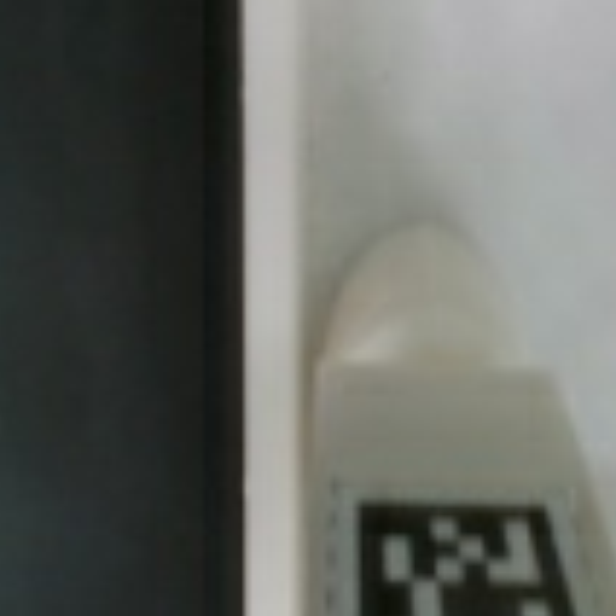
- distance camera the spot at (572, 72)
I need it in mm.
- About 142 millimetres.
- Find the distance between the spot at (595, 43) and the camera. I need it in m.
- About 0.141 metres.
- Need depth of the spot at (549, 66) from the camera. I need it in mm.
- About 142 millimetres.
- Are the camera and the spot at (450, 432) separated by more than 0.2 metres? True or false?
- False.
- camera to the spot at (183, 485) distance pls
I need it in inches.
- About 6.4 inches.
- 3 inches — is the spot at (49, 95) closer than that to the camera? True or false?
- False.
